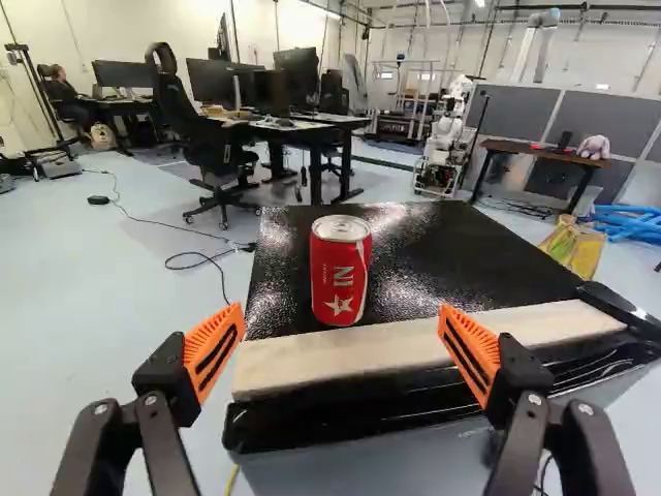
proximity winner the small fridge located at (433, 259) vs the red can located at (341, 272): the red can
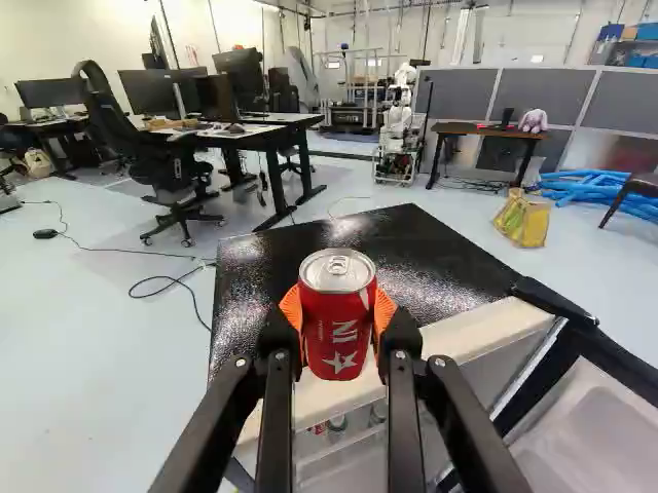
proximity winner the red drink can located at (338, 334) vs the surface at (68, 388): the red drink can located at (338, 334)
